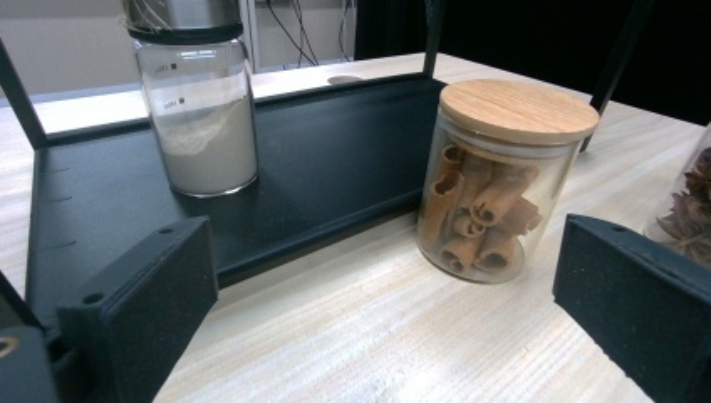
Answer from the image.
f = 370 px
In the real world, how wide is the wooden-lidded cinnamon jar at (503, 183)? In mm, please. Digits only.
71
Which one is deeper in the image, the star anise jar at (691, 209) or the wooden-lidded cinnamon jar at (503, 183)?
star anise jar
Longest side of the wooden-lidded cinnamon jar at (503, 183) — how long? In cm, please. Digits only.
12.1
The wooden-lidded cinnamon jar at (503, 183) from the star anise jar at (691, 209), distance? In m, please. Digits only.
0.143
